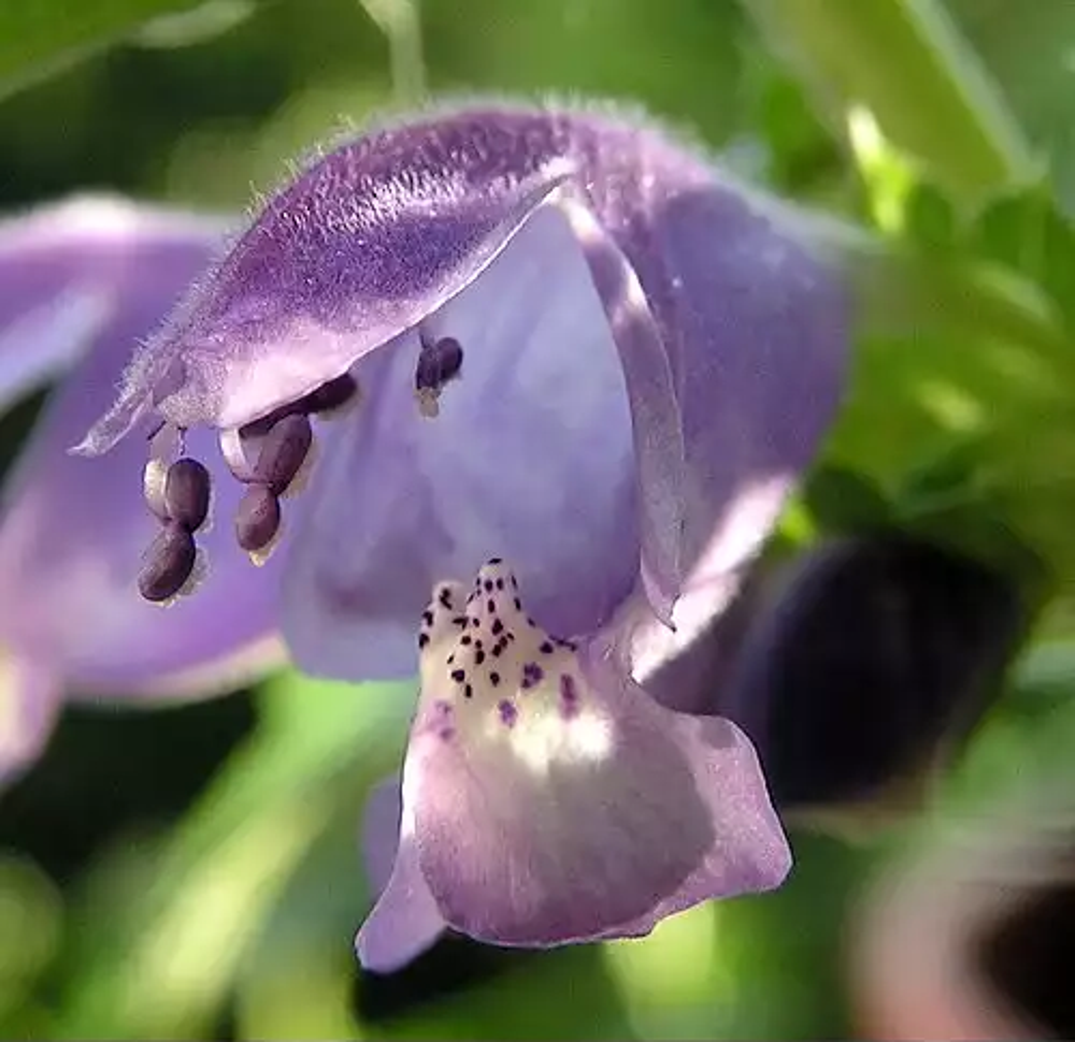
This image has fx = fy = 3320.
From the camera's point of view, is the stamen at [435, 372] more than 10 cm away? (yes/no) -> no
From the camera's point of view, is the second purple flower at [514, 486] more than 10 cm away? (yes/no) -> no
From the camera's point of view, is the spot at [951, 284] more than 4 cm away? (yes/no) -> yes
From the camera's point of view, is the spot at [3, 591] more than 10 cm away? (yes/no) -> no
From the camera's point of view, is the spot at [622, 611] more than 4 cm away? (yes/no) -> yes
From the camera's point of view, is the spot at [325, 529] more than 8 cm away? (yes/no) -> no
